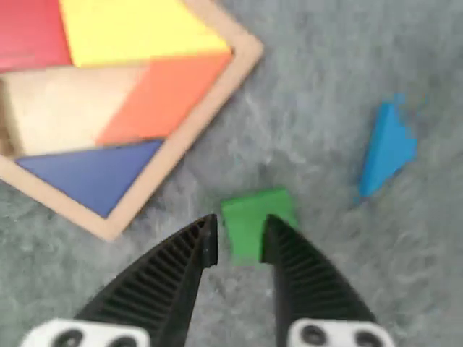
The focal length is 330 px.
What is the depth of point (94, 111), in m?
0.154
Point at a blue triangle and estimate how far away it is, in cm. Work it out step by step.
Position in the image: (95, 177)
Edges: (89, 151), (97, 213)
Apparent size = √((97 - 89)² + (213 - 151)²) = 63 px
Real size ≈ 3.0 cm
Depth = focal length · real size / apparent size = 330 · 3.0 / 63 = 15.7 cm
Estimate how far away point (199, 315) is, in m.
0.188
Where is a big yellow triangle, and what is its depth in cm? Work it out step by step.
Position in the image: (108, 32)
Edges: (66, 33), (215, 33)
Apparent size = 215 - 66 = 149 px
Real size ≈ 6.3 cm
Depth = focal length · real size / apparent size = 330 · 6.3 / 149 = 14.0 cm
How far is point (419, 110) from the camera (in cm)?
17.4
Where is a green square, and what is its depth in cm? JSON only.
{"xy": [244, 212], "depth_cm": 16.6}
